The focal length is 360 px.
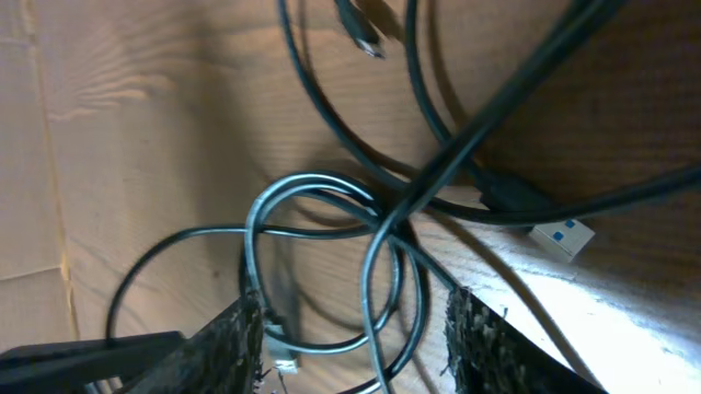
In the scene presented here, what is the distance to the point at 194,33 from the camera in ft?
0.766

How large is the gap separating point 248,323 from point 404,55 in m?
0.106

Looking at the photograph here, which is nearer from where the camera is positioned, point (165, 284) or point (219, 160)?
point (219, 160)

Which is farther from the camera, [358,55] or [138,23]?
[138,23]

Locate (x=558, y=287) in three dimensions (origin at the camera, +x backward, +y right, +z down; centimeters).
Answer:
(-10.8, 6.5, 2.8)

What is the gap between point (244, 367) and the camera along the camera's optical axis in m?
0.084

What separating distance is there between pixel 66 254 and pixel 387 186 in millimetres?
712

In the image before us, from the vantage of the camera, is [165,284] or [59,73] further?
[59,73]

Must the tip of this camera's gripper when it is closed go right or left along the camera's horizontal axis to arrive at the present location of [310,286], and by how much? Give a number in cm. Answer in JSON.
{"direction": "left", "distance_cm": 1.9}

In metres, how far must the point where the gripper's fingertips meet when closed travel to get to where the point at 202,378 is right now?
0.040

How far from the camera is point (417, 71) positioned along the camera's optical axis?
0.129m

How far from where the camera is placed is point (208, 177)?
245mm

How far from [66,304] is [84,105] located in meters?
0.432

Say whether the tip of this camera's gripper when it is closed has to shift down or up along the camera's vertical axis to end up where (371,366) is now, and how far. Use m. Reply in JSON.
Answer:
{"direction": "down", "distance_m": 0.044}

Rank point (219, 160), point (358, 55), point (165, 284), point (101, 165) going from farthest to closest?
point (101, 165), point (165, 284), point (219, 160), point (358, 55)

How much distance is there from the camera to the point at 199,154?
0.818 feet

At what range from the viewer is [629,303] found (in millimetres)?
96

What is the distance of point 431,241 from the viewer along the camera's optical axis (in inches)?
5.33

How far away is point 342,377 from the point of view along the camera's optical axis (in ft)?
0.588

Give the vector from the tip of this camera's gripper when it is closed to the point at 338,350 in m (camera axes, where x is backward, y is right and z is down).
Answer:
(-0.079, -0.004, 0.041)

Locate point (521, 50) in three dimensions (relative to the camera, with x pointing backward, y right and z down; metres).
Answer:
(-0.106, 0.053, -0.044)

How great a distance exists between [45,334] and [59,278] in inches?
4.01

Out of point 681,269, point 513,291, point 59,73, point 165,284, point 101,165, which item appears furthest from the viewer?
point 59,73

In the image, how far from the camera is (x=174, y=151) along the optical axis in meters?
0.276

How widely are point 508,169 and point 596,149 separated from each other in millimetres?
24

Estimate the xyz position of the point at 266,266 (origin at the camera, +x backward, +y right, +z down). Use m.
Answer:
(-0.211, -0.048, 0.042)

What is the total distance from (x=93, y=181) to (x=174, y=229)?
0.774ft
